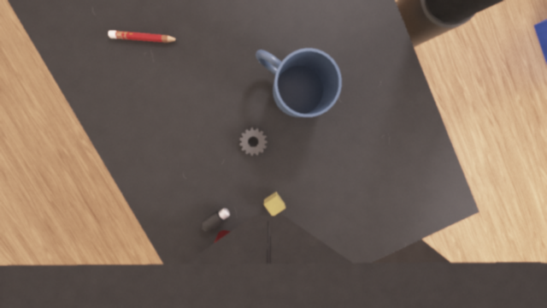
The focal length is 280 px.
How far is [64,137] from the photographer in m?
1.226

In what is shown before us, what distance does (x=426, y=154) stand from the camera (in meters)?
0.441

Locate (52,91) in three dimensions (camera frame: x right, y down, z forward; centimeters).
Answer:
(-95.9, -26.9, 119.8)

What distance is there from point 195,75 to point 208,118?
2.60 inches

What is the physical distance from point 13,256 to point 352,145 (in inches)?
65.69

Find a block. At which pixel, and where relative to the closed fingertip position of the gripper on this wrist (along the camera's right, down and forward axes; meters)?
(274,204), offset (0.004, 0.045, 0.294)

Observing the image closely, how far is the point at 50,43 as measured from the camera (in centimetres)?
40.5

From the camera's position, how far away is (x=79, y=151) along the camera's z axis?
4.053ft

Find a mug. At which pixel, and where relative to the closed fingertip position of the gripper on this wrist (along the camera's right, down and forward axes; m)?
[303,81], offset (0.048, -0.141, 0.290)

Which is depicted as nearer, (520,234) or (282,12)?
(282,12)

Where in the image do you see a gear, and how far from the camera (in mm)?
(253,148), 422 mm

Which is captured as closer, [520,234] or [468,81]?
[468,81]

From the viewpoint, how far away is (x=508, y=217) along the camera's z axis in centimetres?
132.8

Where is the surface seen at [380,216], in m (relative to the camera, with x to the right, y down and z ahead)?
(0.176, 0.102, 0.453)

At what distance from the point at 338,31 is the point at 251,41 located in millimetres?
130

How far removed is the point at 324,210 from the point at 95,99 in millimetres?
393

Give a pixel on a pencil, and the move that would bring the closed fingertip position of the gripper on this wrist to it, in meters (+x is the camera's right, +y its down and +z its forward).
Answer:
[141,37], offset (-0.188, -0.200, 0.271)

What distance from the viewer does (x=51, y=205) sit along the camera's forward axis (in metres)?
1.266

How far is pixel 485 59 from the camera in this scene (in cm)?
122.5

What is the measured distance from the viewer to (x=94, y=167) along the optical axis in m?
1.247

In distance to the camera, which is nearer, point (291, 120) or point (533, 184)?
point (291, 120)
